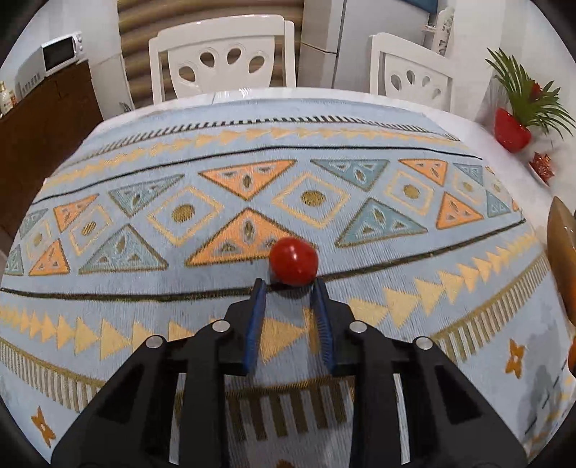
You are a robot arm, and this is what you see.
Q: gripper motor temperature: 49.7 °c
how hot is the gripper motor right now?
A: 49.7 °c
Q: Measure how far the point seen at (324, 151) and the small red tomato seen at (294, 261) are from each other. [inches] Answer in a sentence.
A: In the real scene, the point seen at (324, 151) and the small red tomato seen at (294, 261) are separated by 5.3 inches, point to point.
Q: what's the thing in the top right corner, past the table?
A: a green potted plant
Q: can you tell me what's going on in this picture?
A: a black two-fingered gripper is reaching toward a round red tomato on a patterned table, with white chairs and a potted plant in the background.
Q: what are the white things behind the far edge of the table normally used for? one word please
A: sitting
